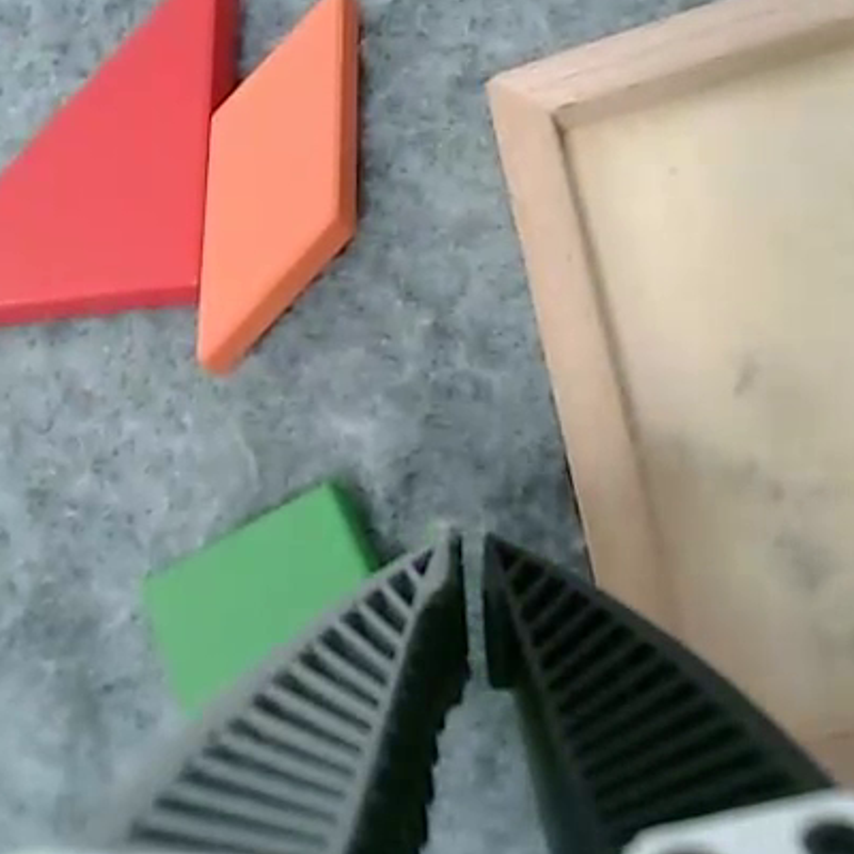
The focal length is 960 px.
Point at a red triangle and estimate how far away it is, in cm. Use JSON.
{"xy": [101, 212], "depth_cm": 16.8}
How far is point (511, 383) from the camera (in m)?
0.155
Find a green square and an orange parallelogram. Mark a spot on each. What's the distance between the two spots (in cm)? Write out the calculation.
Green square: pixel (252, 586), depth ≈ 14.6 cm
Orange parallelogram: pixel (282, 167), depth ≈ 16.2 cm
Gap across the image ≈ 6.7 cm
Depth gap = 16.2 − 14.6 = 1.6 cm
Distance = √(gap across the image² + depth gap²) = √(6.7² + 1.6²) = 6.9 cm
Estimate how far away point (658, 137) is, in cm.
15.8
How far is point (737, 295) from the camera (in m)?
0.150
